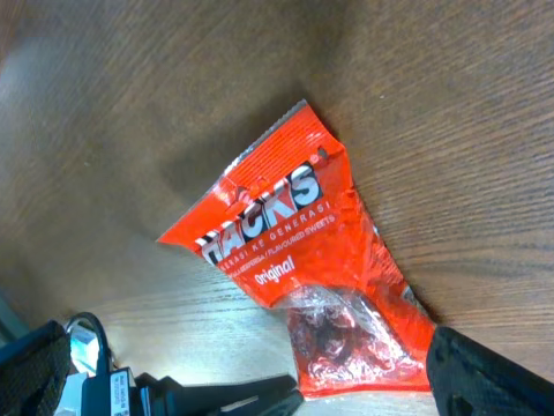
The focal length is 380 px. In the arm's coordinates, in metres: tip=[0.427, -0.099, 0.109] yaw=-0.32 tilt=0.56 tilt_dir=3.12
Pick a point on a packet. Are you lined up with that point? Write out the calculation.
Packet: pixel (277, 225)
Where the gripper would land: (374, 165)
Error right in the picture ≈ -0.040 m
Error up in the picture ≈ -0.039 m
Picture right, in the arm's axes = (cos(yaw), sin(yaw)) = (cos(-0.32), sin(-0.32)) = (0.949, -0.315)
Picture up, in the arm's axes = (-sin(yaw), cos(yaw)) = (0.315, 0.949)
Move = error right × picture right + error up × picture up = -0.040 × (0.949, -0.315) + (-0.039) × (0.315, 0.949) = (-0.050, -0.024) m
Target = tip + move = (0.427, -0.099) + (-0.050, -0.024) = (0.377, -0.123) m
Length of the move = √((-0.050)² + (-0.024)²) = 0.055 m
Lined up (within 0.02 m)? 0.055 ≥ 0.02, so no
